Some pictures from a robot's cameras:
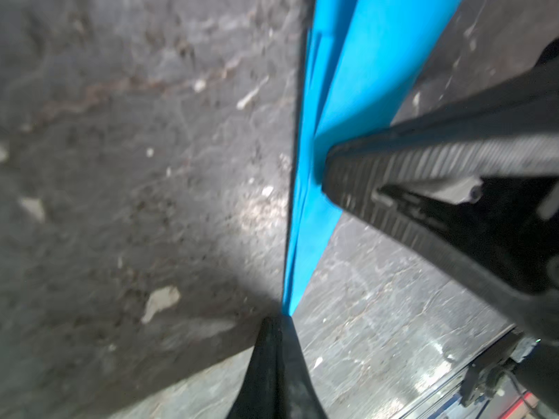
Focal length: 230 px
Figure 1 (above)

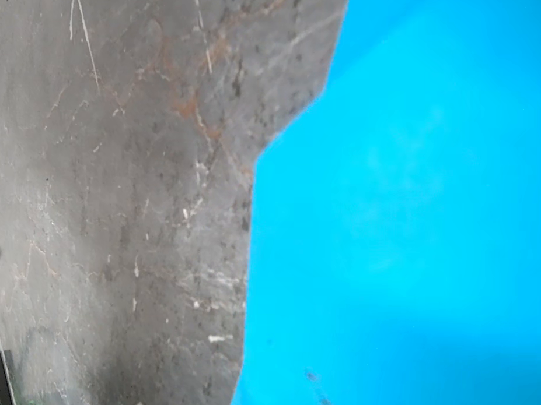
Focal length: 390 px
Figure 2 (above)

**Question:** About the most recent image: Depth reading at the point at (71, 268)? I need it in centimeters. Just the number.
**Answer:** 20.3

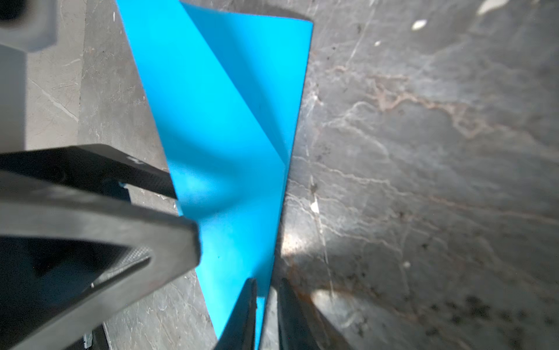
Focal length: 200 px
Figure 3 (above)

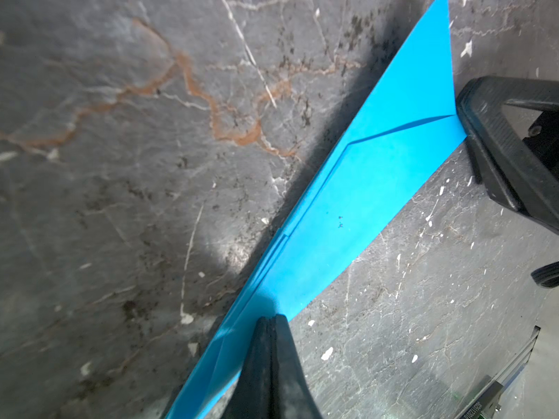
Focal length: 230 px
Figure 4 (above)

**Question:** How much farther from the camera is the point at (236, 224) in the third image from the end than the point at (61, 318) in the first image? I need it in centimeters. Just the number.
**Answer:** 3.6

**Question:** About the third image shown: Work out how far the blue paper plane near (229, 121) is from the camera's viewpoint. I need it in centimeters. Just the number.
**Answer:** 9.0

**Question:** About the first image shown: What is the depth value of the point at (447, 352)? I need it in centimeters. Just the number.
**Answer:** 21.4

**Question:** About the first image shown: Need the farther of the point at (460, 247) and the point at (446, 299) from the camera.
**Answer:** point at (446, 299)

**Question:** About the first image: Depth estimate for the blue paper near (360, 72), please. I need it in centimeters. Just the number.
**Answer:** 6.9

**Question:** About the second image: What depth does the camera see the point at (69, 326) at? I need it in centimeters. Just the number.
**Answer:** 20.5

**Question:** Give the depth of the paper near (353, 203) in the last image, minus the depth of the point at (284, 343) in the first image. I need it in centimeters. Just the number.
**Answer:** 2.3

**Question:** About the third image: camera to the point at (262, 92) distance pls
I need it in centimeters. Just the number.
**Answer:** 9.1

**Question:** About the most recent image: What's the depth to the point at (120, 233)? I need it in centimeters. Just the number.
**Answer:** 6.2

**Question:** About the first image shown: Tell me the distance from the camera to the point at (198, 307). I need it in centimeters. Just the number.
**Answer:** 7.9

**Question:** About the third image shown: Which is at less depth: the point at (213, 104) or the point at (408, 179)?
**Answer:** point at (408, 179)

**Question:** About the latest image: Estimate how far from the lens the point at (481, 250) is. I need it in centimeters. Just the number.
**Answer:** 21.4

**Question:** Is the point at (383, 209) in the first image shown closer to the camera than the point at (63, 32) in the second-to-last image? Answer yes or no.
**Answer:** yes

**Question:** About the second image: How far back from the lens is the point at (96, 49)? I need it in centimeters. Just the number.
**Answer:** 17.7

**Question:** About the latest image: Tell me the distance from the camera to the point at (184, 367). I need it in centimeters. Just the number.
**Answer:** 8.4

